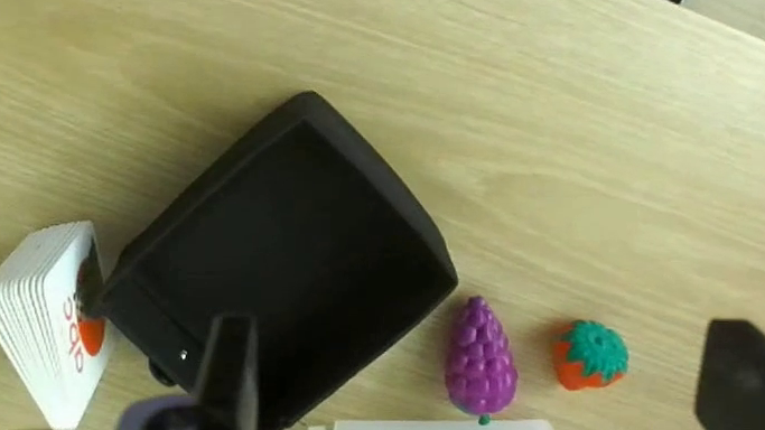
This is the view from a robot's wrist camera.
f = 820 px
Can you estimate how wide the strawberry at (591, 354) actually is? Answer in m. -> 0.046 m
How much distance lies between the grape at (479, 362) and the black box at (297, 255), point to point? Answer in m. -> 0.134 m
